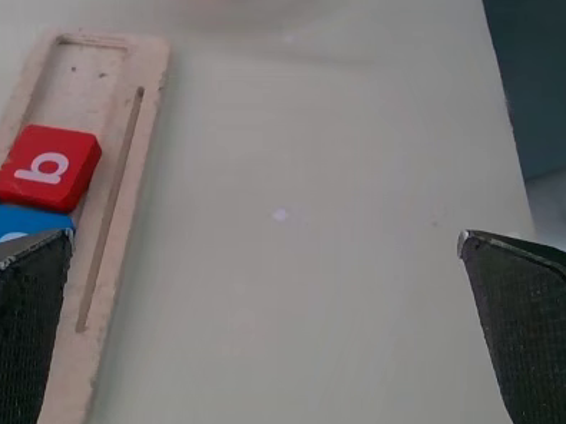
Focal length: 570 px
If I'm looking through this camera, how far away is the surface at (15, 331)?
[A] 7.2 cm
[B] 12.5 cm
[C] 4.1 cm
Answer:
A
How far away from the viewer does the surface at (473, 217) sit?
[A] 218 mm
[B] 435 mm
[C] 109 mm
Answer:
A
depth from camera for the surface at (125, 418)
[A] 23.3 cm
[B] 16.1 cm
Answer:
B
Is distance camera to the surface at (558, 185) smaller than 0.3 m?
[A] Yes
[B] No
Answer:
B
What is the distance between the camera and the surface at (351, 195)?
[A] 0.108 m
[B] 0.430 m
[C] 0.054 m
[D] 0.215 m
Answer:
D
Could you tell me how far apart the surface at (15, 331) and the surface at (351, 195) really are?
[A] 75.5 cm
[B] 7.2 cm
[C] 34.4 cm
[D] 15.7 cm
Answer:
D
